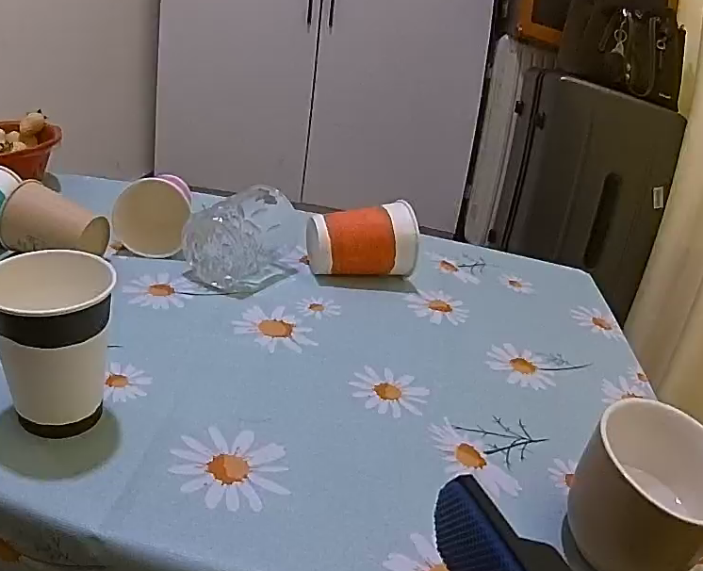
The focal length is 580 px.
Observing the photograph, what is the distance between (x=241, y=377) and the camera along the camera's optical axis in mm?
375

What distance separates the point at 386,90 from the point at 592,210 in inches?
28.69

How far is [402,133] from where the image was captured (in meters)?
1.709

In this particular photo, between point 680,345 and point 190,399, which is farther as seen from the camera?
point 680,345

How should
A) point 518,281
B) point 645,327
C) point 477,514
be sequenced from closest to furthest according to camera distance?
1. point 477,514
2. point 518,281
3. point 645,327

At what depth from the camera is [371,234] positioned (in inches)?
20.23

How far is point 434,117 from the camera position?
1678 mm

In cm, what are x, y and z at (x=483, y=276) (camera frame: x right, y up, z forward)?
(14.1, 1.1, 60.3)

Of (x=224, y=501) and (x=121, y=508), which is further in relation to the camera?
(x=224, y=501)

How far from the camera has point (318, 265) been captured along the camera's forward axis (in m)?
0.524

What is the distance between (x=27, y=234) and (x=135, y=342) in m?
0.163

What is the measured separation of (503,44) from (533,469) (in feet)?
4.717

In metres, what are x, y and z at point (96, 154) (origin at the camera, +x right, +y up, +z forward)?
(-0.694, 0.381, 1.476)

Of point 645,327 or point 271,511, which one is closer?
point 271,511

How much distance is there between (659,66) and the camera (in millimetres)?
1126

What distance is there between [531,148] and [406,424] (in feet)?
3.563

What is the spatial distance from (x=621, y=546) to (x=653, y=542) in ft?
0.061

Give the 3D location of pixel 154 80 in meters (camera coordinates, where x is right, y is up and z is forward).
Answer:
(-0.618, 0.689, 1.746)

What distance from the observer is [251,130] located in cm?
174.4

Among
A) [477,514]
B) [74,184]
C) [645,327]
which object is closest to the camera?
[477,514]

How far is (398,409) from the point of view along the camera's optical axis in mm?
377

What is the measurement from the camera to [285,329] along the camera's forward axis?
441 millimetres

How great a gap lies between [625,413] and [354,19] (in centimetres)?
153.2
